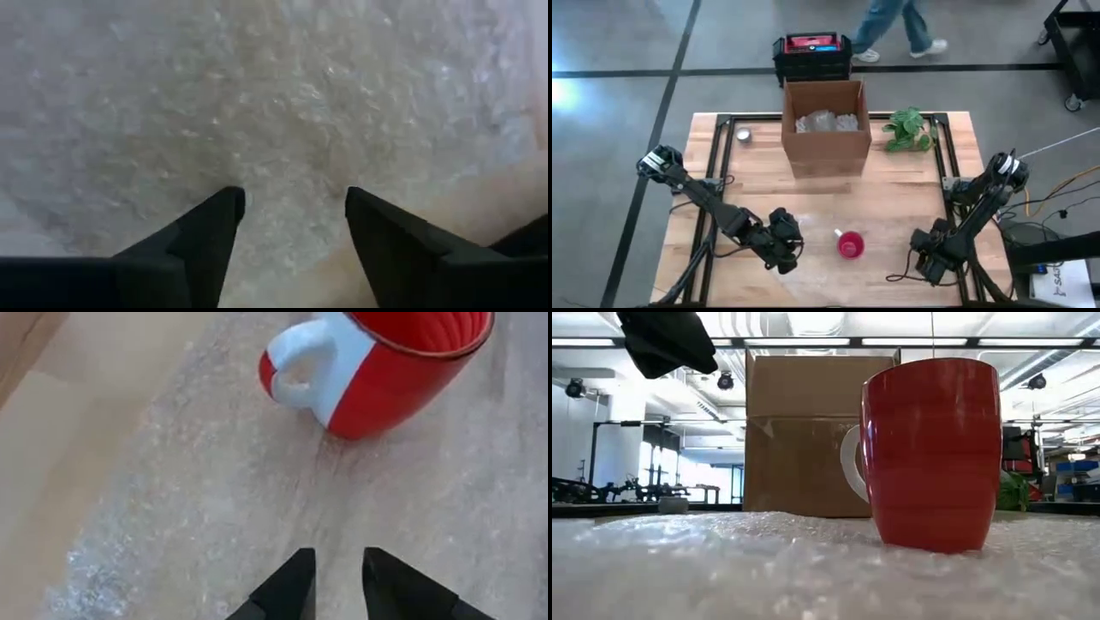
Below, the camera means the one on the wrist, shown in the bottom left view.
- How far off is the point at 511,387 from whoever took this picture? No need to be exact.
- It's 13 inches away.
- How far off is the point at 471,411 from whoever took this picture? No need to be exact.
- It's 12 inches away.
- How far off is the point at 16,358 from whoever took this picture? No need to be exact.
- It's 11 inches away.
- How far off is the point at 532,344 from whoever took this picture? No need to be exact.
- It's 14 inches away.
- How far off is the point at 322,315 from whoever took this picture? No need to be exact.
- It's 8 inches away.
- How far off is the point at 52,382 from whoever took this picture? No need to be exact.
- It's 11 inches away.
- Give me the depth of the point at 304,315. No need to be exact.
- 13 inches from the camera.
